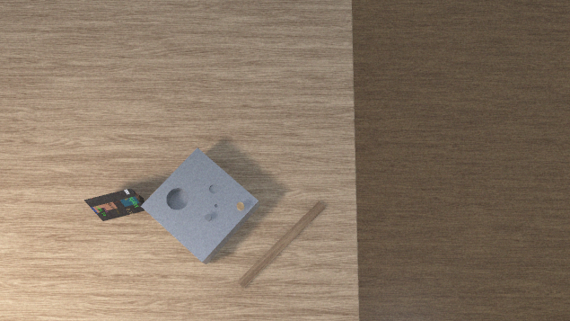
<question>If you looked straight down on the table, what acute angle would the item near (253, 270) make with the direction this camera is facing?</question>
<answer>44 degrees</answer>
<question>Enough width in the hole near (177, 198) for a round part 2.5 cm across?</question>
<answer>yes</answer>
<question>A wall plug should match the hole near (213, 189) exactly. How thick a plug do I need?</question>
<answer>1.9 cm</answer>
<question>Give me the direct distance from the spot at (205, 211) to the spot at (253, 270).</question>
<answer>15.2 cm</answer>
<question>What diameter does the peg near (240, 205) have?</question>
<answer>1.4 cm</answer>
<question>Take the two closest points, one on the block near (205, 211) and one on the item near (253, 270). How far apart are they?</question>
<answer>7.0 cm</answer>
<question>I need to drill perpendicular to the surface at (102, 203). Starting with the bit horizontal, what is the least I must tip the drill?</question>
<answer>18 degrees</answer>
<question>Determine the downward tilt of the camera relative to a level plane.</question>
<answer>72 degrees</answer>
